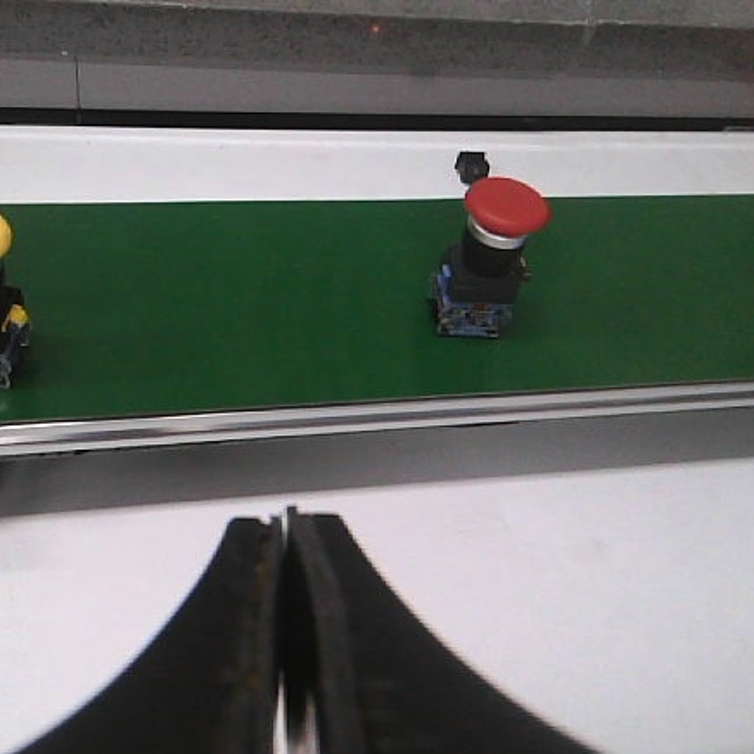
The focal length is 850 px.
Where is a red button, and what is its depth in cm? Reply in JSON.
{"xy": [504, 206], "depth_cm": 37.7}
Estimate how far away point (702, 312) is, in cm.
45.4
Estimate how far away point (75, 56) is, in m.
0.584
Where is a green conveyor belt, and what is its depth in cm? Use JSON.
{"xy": [222, 303], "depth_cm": 42.0}
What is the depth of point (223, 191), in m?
0.591
